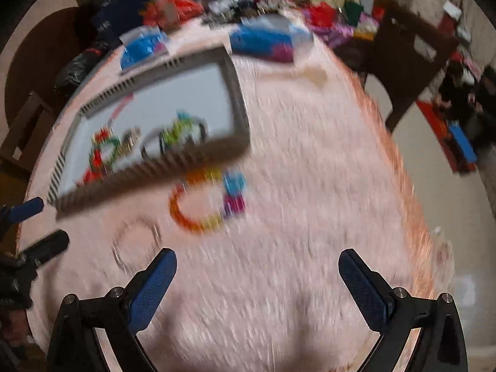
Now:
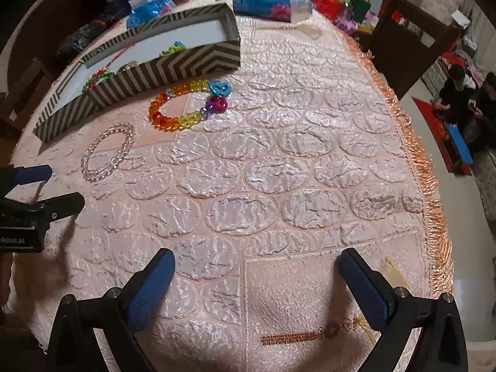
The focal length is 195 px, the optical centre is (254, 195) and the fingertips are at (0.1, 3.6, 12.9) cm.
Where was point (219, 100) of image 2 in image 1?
[236, 199]
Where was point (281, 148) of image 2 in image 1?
[296, 252]
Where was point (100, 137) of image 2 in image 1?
[124, 226]
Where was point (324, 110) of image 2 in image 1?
[333, 201]
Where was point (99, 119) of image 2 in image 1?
[116, 201]
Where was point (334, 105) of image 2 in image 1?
[343, 192]
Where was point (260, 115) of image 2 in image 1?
[276, 215]
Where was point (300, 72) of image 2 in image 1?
[310, 149]
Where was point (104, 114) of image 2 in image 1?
[120, 197]
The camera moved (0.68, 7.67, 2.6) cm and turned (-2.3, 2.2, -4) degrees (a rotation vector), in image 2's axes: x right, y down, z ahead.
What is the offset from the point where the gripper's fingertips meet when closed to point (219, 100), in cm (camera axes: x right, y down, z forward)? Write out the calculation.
Same point in image 1: (236, 199)
Lens distortion: too large to triangulate
Estimated depth: about 15.3 cm
Right of the camera: about -3.0 cm
Down from the camera: about -8.1 cm
From the fingertips = (right, down, depth) - fingertips = (-3.0, -8.1, 15.3) - (0.1, 3.6, 12.9) = (-3.1, -11.7, 2.4) cm
Is that point where the fingertips would close? no
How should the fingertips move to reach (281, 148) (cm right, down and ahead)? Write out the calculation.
Same point in image 1: (296, 252)
Lens distortion: small
With the camera's turn undone = (296, 252) rotated by (2.3, -2.2, 4) degrees = (284, 246)
Disparity in y = 246 - 148 = 98 px
Pixels from centre = 246 - 195 = 51 px
Depth = (focal length * move down - pixels from centre * move ahead) / disparity = (195 * 7.67 - 51 * 2.6) / 98 = (1495.65 - 132.6) / 98 = 1363.05 / 98 = 13.9 cm
Right of the camera = (x - centre x) * depth / focal length = (281 - 254) * 13.9 / 195 = 1.9 cm
Down from the camera = (y - centre y) * depth / focal length = (148 - 195) * 13.9 / 195 = -3.4 cm
From the fingertips = (right, down, depth) - fingertips = (1.9, -3.4, 13.9) - (0.1, 3.6, 12.9) = (1.8, -7.0, 1.0) cm
Is that point where the fingertips would close? no
